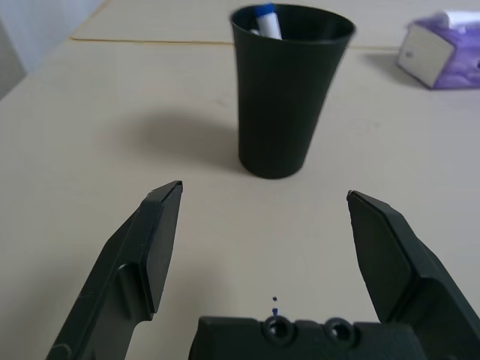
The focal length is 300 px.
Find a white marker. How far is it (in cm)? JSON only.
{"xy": [267, 19], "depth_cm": 20.5}
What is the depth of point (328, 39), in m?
0.21
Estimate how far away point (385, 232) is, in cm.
9.4
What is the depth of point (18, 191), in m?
0.23
